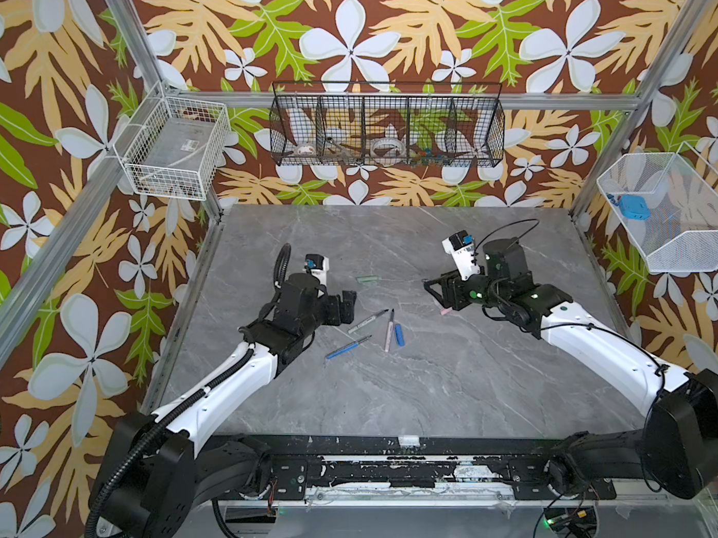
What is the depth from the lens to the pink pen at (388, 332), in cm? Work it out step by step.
Edge pixels: (388, 312), (388, 352)
Physical span ≈ 10.3 cm
Apparent span = 352 − 312 = 40 px
Focal length ≈ 380 px
Depth = focal length × physical span / apparent span = 380 × 10.3 / 40 = 97.9 cm
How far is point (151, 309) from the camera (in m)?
0.92
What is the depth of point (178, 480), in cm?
40.9
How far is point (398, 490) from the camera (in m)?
0.75
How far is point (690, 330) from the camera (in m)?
0.81
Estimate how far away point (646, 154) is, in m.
0.95
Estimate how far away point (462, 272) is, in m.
0.73
